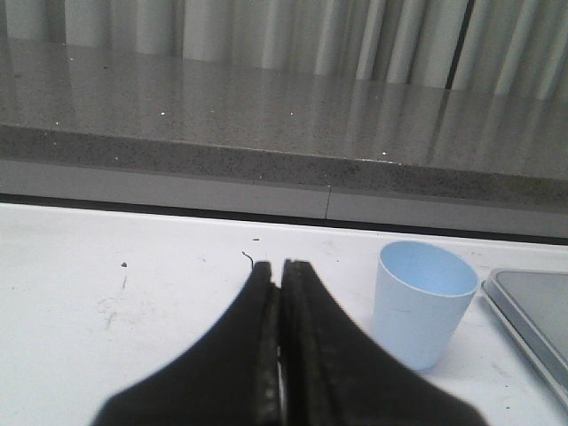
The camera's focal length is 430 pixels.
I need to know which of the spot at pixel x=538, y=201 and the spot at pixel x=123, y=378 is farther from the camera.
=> The spot at pixel x=538, y=201.
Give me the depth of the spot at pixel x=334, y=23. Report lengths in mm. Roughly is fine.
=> Approximately 1054 millimeters.
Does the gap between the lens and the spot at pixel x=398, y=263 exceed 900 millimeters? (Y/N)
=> N.
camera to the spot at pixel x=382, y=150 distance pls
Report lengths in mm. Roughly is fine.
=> Approximately 566 millimeters.
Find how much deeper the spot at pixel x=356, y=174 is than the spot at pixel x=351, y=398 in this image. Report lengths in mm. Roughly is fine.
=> Approximately 468 millimeters.
